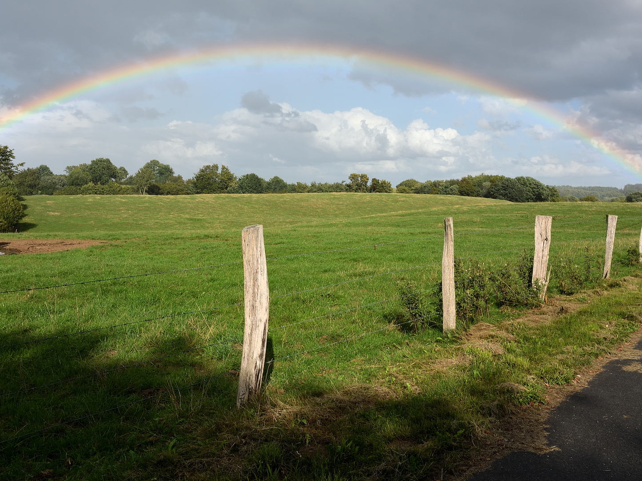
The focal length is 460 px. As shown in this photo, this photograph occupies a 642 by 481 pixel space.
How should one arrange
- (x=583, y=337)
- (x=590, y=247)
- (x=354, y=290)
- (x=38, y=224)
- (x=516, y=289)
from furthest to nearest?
(x=38, y=224)
(x=590, y=247)
(x=354, y=290)
(x=516, y=289)
(x=583, y=337)

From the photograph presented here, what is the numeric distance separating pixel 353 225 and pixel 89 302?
101 ft

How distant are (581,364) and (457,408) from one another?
2361 mm

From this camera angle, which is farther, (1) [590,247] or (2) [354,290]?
(1) [590,247]

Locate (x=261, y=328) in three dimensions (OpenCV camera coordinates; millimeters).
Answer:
(-588, 863, 4498)

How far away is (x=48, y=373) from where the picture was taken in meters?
5.77

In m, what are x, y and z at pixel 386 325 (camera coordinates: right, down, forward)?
(1.10, 1.44, 7.87)

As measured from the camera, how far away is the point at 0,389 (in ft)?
17.3

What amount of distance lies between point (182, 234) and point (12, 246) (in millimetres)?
10019

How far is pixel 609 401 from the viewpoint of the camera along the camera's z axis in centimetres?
486

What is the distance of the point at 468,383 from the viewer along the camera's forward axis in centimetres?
512

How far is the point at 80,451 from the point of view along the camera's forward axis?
4.02 meters

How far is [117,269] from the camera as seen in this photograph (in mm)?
15018

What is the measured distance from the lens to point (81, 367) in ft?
19.5

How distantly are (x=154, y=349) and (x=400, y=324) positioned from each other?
12.5 ft

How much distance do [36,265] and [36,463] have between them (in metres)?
14.1

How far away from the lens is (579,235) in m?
27.4

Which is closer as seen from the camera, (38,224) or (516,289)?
(516,289)

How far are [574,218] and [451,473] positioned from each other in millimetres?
44058

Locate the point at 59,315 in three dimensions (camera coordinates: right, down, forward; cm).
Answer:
(-486, 140, 844)

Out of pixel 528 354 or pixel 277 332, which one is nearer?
pixel 528 354

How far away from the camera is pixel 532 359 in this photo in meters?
5.92

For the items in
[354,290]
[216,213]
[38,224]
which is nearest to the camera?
[354,290]
